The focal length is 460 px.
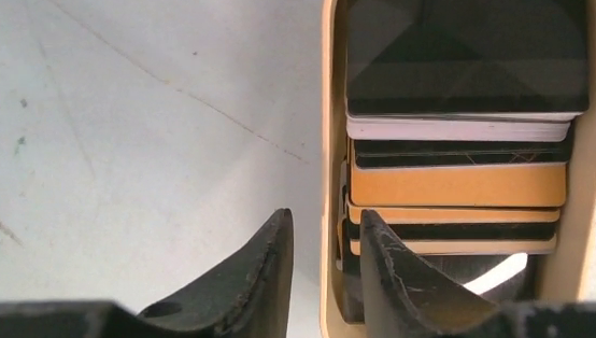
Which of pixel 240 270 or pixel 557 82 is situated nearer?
pixel 240 270

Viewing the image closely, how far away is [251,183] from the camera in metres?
0.220

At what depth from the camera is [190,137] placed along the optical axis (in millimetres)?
217

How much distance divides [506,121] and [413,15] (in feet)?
0.172

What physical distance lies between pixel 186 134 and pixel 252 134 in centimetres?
3.1

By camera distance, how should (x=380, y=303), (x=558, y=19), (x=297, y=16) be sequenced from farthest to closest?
(x=297, y=16), (x=558, y=19), (x=380, y=303)

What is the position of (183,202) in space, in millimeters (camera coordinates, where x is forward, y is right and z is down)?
(227, -55, 16)

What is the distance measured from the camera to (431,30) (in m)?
0.163

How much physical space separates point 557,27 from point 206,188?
6.40 inches

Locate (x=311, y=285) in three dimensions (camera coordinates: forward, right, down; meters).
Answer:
(0.233, 0.007, 0.059)

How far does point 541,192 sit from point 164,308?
0.156 m

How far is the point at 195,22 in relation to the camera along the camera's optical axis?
0.200 metres

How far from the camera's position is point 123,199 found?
23.0 centimetres

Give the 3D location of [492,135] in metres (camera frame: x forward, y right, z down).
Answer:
(0.172, 0.075, -0.013)

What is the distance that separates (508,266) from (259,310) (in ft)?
0.504

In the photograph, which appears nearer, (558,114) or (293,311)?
(558,114)

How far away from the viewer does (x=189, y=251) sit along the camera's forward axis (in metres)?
0.235

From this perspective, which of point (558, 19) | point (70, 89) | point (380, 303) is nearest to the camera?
point (380, 303)

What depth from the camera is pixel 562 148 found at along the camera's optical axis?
17.2 centimetres

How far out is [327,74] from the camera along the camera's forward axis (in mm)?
160

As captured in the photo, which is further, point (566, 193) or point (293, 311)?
point (293, 311)

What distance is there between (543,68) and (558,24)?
16 millimetres

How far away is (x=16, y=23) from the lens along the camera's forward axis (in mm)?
210
